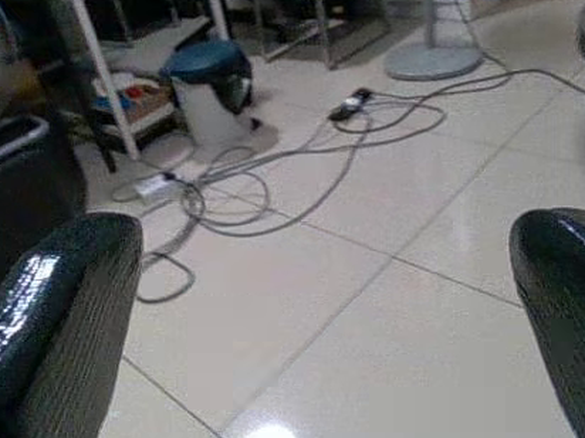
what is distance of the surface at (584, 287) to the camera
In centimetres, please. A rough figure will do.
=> About 8 cm from the camera.
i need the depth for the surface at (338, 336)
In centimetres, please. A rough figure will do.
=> 113 cm or so.
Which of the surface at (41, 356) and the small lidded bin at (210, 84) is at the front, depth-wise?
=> The nearer one is the surface at (41, 356).
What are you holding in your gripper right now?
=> Nothing
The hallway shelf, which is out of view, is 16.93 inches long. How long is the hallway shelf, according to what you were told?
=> 16.93 inches
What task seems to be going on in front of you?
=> No clear task is under way; your open gripper is just facing a floor with loose cables on it.
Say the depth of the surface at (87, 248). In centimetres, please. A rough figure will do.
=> About 8 cm from the camera.
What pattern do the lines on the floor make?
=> A grid of large tiles
